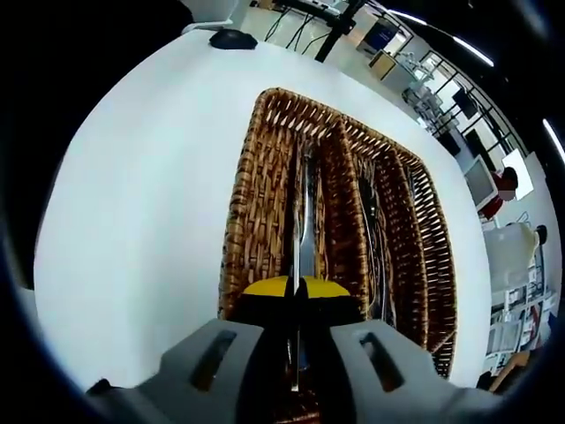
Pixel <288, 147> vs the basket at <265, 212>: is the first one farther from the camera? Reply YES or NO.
YES

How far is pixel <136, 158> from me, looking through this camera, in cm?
approx. 12.2 cm

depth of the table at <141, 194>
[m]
approx. 0.114 m

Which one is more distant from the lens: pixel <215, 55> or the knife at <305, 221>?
pixel <215, 55>

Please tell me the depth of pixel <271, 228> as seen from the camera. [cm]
approx. 14.8 cm

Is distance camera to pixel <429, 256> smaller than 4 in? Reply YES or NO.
NO

